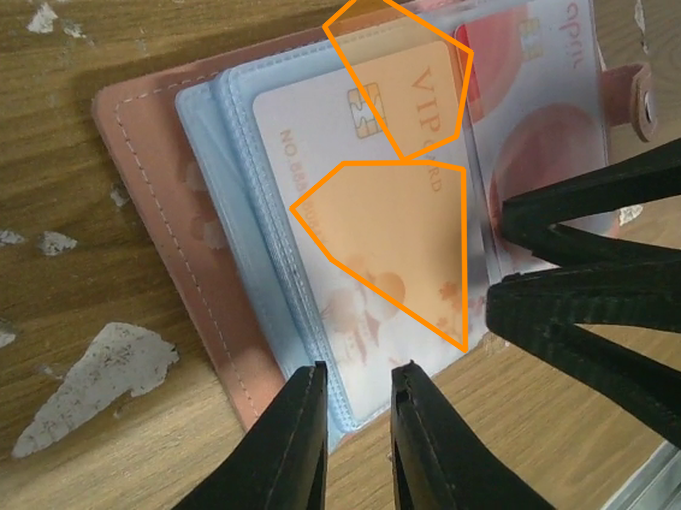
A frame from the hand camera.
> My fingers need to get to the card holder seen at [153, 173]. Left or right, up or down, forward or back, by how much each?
That's 43 millimetres left, 39 millimetres up and 22 millimetres forward.
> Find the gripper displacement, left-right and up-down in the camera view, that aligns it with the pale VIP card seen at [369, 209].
That's 3 millimetres right and 26 millimetres up.
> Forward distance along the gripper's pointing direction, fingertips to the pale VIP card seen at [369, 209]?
Still 33 millimetres.
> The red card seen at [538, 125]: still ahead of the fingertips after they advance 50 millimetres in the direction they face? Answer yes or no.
Yes
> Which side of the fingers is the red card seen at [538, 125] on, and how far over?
Something like 57 millimetres right.
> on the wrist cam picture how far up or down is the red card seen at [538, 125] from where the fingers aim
Go 37 millimetres up.
